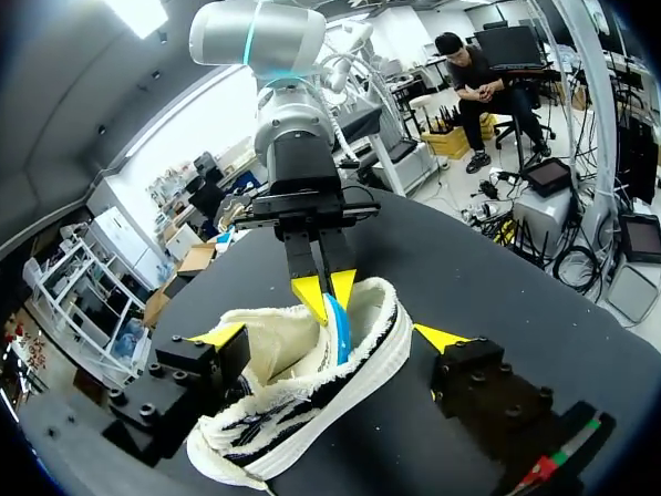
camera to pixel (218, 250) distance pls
132.9 cm from the camera.
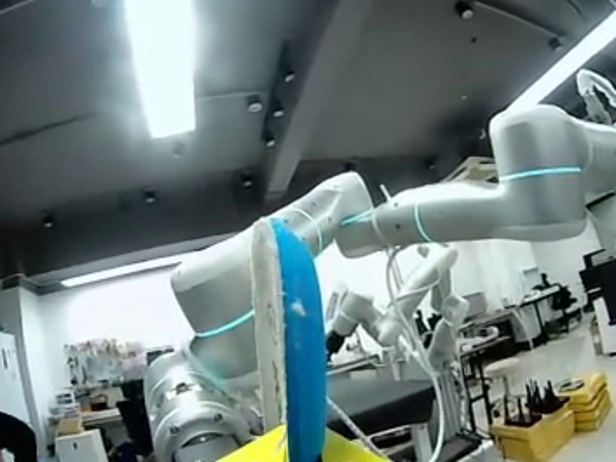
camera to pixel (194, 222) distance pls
455.2 cm from the camera.
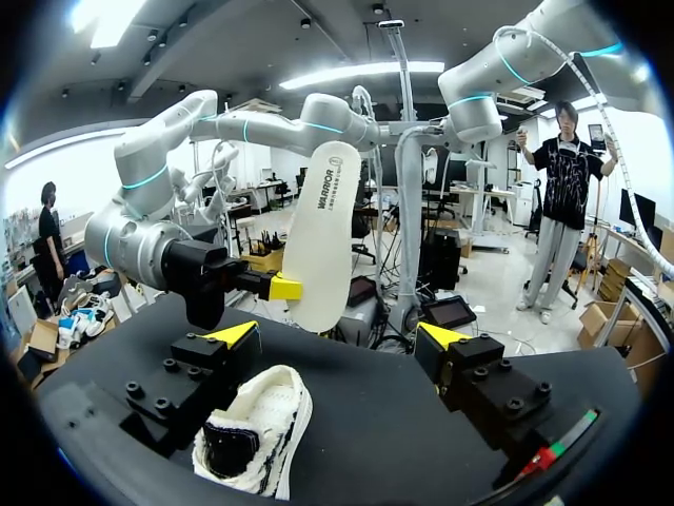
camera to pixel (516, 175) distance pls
374.5 cm from the camera.
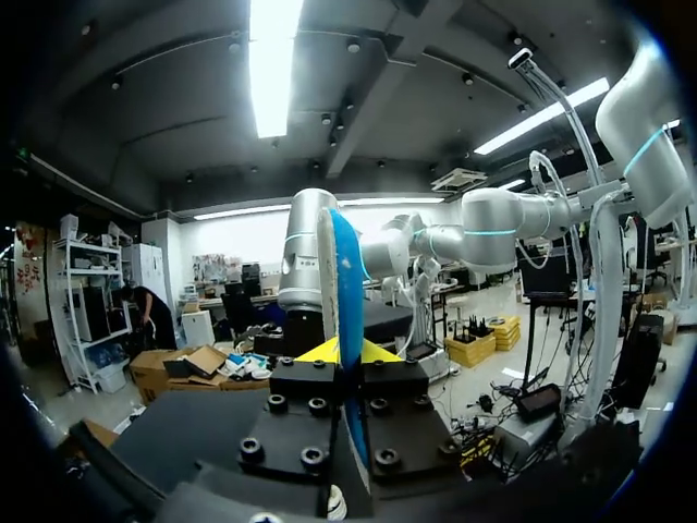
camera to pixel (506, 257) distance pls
41.0 cm from the camera.
